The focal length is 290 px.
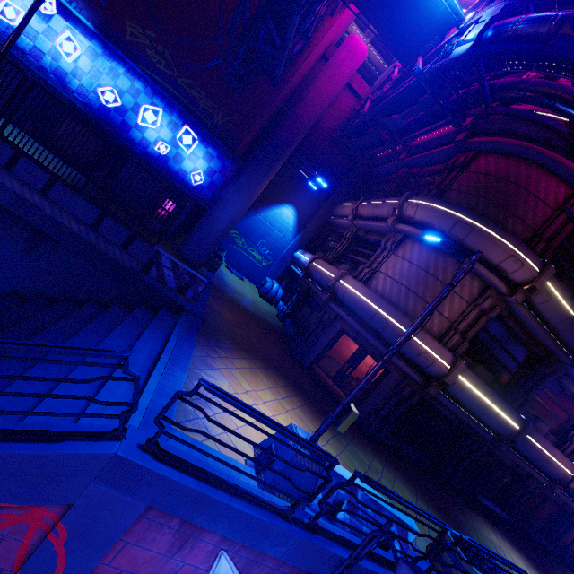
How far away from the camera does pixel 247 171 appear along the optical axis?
14648 millimetres

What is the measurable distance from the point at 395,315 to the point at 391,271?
2466mm

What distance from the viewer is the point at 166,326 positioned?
28.0 ft

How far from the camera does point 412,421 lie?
12789mm

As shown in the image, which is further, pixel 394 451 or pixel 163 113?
pixel 163 113

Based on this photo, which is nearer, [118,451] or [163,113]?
[118,451]

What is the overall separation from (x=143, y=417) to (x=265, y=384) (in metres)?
4.74

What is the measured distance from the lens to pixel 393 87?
15297mm

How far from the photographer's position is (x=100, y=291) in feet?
29.9

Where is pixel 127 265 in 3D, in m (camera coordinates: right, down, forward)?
(-5.02, -0.69, 9.05)

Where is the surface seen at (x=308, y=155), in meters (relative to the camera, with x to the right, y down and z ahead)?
(1.58, -9.85, 21.52)

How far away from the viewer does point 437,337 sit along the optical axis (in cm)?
1159

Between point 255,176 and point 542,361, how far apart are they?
16.0m

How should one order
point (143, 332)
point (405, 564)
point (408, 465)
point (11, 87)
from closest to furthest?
point (405, 564) < point (143, 332) < point (408, 465) < point (11, 87)

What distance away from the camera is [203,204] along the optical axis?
14.9 metres

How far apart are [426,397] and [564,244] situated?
27.7ft

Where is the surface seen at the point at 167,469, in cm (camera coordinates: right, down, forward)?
(-160, 244, 383)

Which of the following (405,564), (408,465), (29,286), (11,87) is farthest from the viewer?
(11,87)

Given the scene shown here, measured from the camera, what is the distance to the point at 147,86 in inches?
523

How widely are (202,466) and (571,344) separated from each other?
49.7ft

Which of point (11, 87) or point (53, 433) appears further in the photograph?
point (11, 87)

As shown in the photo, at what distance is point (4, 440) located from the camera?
343 cm

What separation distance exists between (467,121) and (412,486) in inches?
603
